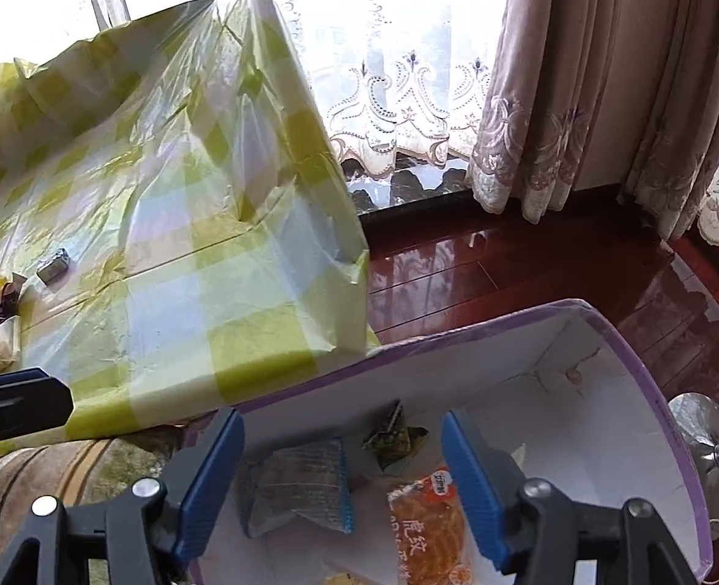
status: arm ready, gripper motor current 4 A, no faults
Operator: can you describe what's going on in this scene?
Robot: a gripper is held over a white box with purple edges that has a few packets inside. next to it is a surface covered with a yellow-green checked plastic cloth. behind are lace and heavier curtains by a bright window, over a shiny dark reddish floor.
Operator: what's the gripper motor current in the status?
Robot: the gripper motor current is 4 A.
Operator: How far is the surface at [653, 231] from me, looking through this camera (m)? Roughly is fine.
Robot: 1.21 metres
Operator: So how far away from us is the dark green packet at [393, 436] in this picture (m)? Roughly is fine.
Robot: 0.28 metres
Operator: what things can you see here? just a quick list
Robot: checked cloth, curtains, wooden floor, white box, packets, gripper
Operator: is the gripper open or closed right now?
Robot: it's open, with a wide gap between the two blue fingers.
